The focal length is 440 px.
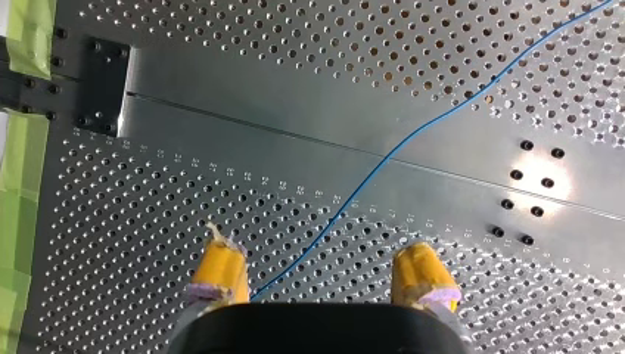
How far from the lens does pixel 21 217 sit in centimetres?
52.2

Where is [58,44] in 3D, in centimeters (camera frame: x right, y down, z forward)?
(-27.7, -15.6, 48.2)

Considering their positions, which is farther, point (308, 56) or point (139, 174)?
point (139, 174)

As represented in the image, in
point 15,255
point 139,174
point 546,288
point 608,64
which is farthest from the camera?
point 15,255

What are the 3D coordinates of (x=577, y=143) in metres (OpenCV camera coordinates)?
(0.253, -0.044, 0.430)

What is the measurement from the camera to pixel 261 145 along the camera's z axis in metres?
0.47

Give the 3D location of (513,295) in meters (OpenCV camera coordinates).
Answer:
(0.206, 0.110, 0.462)

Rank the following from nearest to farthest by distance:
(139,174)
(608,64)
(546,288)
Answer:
1. (608,64)
2. (546,288)
3. (139,174)

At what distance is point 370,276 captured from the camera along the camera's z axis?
18.84 inches

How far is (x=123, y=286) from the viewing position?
52.1 centimetres

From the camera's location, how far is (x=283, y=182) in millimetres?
475

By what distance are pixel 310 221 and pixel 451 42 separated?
229 millimetres

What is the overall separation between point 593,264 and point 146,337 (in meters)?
0.49

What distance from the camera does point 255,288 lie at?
497mm

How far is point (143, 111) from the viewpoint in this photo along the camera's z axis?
48.2cm

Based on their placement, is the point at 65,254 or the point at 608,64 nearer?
the point at 608,64

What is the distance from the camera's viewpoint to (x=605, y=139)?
0.43 m

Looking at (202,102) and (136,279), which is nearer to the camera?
(202,102)

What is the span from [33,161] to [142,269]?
0.17m

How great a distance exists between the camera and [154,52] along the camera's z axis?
0.47 meters

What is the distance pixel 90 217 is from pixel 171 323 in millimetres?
154

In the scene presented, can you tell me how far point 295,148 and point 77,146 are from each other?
9.72 inches

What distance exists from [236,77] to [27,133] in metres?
0.25
